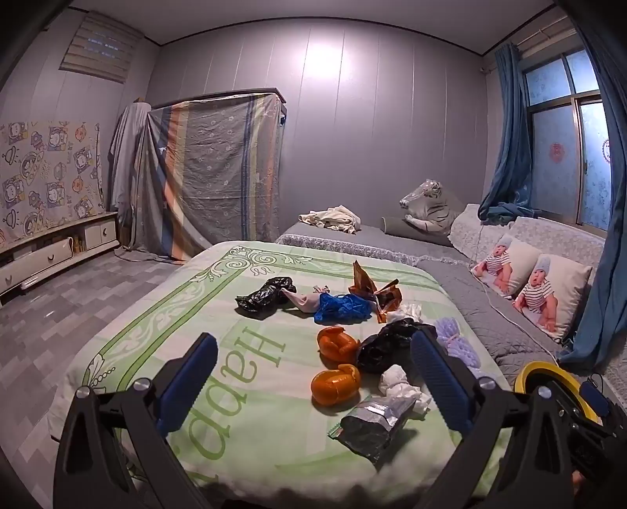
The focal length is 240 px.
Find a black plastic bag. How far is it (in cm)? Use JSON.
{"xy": [260, 304], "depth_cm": 43.6}
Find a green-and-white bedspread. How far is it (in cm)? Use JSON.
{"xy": [253, 437], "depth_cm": 19.4}
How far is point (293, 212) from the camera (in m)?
2.49
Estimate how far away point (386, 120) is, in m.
2.08
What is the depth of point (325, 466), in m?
0.17
